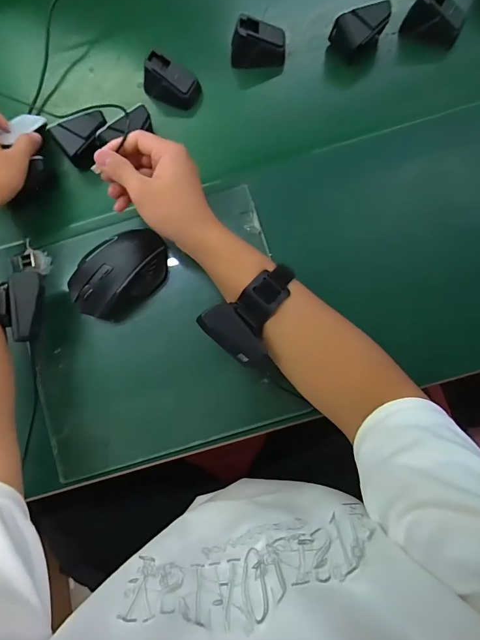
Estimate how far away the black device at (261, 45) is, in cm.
46.2
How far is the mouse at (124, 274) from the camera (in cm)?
41.2
